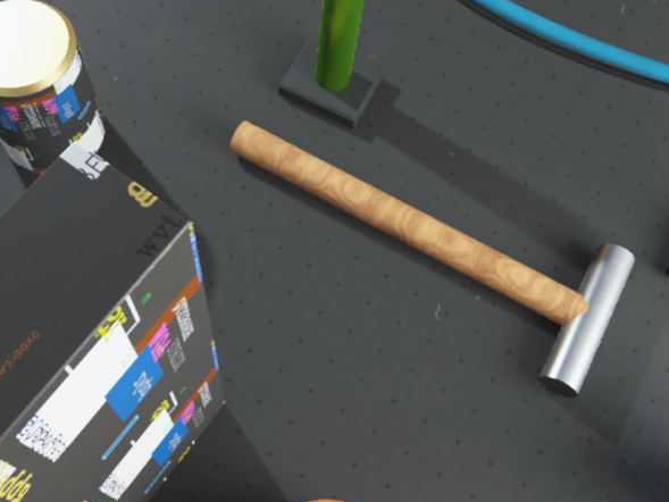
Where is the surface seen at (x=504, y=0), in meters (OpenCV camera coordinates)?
(0.100, -0.147, 0.476)

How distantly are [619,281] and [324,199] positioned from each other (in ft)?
0.698

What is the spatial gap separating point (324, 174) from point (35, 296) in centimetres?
34.2

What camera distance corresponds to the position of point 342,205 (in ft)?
1.896

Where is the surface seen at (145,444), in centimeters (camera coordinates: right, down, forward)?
(-9.4, 9.7, 40.3)

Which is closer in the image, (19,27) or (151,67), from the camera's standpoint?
(19,27)

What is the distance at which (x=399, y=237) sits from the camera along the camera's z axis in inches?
22.65

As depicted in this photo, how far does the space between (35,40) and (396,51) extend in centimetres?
28.4

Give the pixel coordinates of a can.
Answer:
(30, 81)

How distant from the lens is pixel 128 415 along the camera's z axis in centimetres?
34.2

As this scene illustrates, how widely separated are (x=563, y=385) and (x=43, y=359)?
1.249ft

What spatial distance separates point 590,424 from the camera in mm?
550

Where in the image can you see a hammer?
(463, 254)

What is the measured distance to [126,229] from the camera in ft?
0.866

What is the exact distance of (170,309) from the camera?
305 millimetres

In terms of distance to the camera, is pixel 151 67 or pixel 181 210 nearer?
pixel 181 210

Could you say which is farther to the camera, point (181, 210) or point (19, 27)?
point (181, 210)

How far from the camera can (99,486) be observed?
371 mm

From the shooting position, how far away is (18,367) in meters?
0.244
